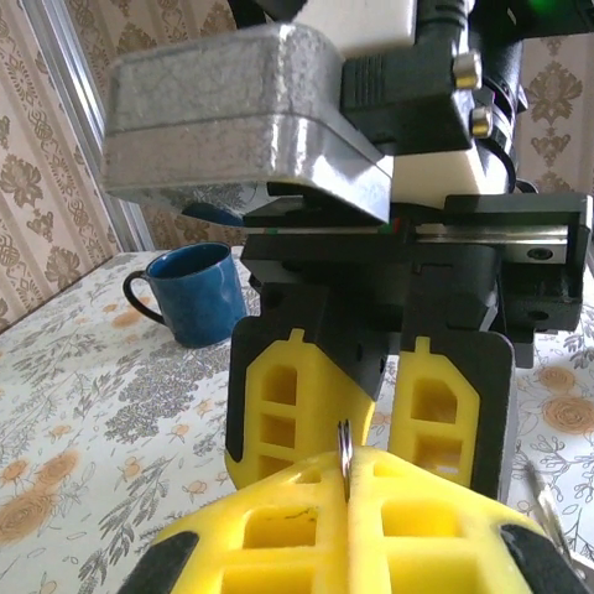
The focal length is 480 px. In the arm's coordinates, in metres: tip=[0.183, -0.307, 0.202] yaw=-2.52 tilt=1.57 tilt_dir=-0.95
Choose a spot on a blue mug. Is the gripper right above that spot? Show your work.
Blue mug: pixel (194, 292)
Going straight down, the gripper lands at: (348, 474)
Offset right in the image ≈ -0.164 m
Offset up in the image ≈ 0.351 m
Image right, in the arm's axes = (cos(yaw), sin(yaw)) = (cos(-2.52), sin(-2.52)) = (-0.813, -0.582)
Image up, in the arm's axes = (-sin(yaw), cos(yaw)) = (0.582, -0.813)
Move = offset right * image right + offset up * image up = -0.164 * (-0.813, -0.582) + 0.351 * (0.582, -0.813) = (0.338, -0.190) m
Target = tip + move = (0.183, -0.307) + (0.338, -0.190) = (0.521, -0.497) m
Length of the move = sqrt(0.338^2 + (-0.190)^2) = 0.388 m
Lined up (within 0.02 m)? 0.388 >= 0.02, so no
